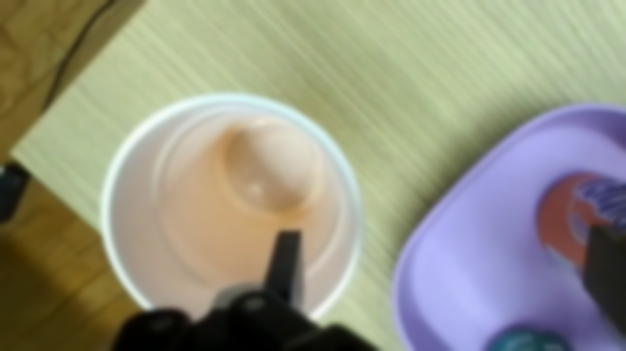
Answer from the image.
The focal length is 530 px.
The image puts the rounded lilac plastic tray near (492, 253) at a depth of 12 inches.
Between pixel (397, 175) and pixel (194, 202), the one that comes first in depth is pixel (194, 202).
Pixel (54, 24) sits 40 inches from the camera.
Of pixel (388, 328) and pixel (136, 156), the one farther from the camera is pixel (388, 328).
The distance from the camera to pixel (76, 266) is 43 inches.
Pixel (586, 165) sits 12 inches from the camera.
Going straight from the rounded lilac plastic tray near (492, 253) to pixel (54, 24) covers 39 inches.
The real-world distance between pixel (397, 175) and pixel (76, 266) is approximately 38 inches.
